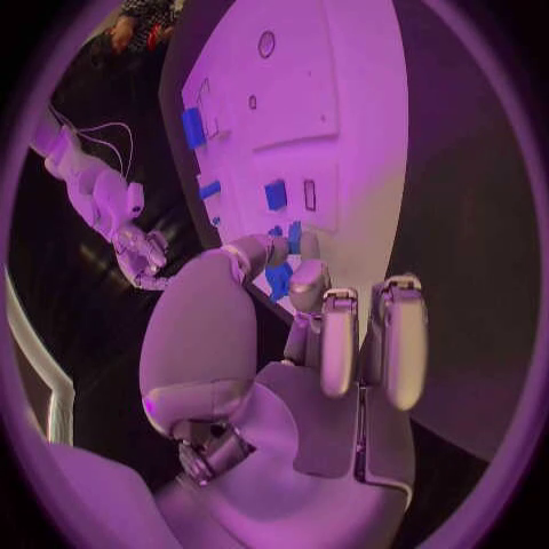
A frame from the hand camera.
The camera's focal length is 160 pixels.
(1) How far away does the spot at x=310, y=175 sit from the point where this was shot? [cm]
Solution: The camera is 13.6 cm from the spot at x=310, y=175.
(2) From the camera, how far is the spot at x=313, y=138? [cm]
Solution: 11.5 cm, roughly.
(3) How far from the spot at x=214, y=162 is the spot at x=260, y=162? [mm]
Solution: Approximately 128 mm.
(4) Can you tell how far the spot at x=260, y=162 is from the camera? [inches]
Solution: It's 6.7 in away.
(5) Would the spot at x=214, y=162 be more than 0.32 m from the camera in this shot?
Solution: No
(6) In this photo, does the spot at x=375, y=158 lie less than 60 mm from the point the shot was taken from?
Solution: No
